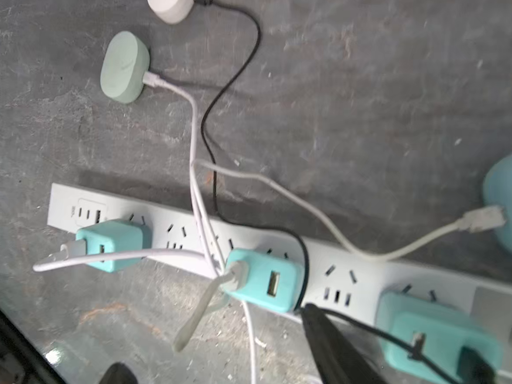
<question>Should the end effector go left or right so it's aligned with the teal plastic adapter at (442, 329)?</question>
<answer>right</answer>
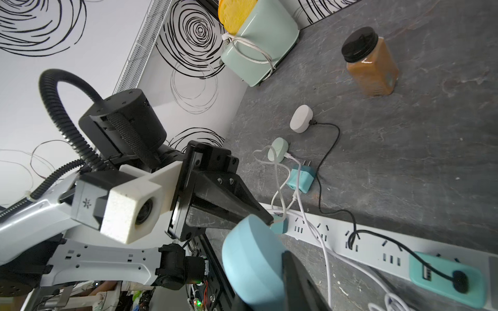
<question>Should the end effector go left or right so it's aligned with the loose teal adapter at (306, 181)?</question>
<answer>right</answer>
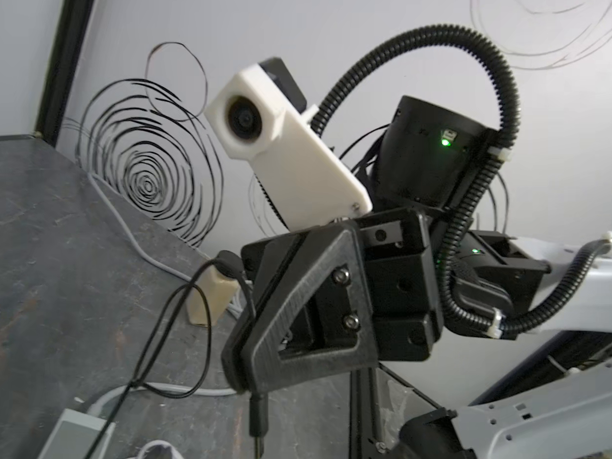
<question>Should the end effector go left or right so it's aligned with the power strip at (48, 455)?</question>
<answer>left</answer>
